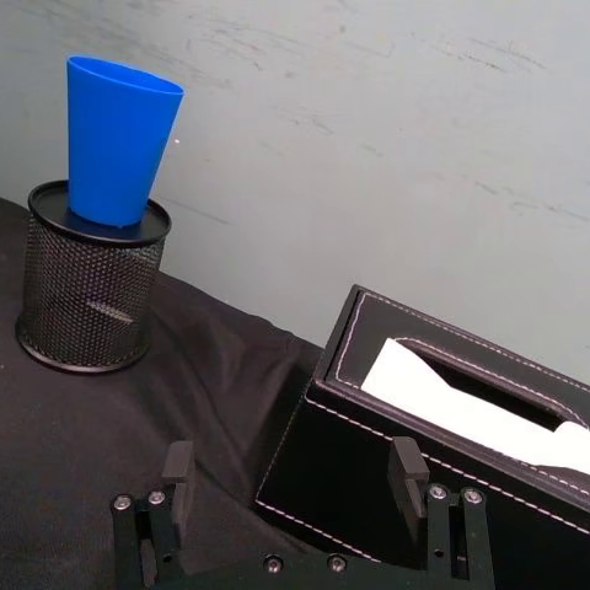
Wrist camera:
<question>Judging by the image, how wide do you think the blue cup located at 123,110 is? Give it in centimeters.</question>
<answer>about 5.0 cm</answer>
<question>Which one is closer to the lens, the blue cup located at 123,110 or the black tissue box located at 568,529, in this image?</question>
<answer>the black tissue box</answer>
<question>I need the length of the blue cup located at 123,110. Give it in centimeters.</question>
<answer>about 9.4 cm</answer>
